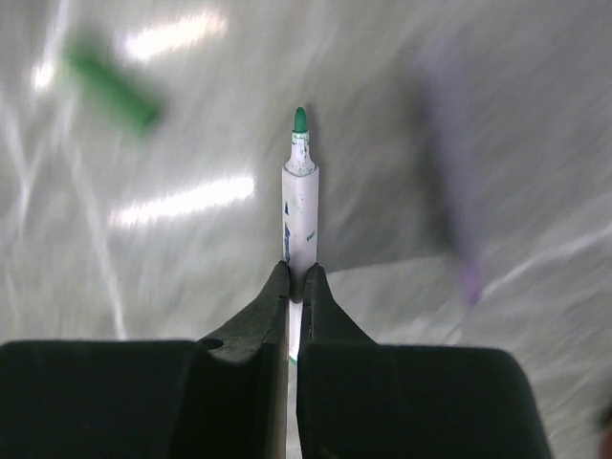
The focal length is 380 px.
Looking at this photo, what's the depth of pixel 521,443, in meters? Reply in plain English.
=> It's 0.029 meters away.
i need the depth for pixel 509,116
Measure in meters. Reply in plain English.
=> Close to 0.121 meters.
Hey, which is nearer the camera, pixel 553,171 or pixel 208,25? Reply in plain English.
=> Should be pixel 208,25.
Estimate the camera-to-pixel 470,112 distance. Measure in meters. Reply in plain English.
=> Around 0.121 meters.
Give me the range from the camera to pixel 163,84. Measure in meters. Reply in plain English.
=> Pixel 163,84 sits about 0.118 meters away.
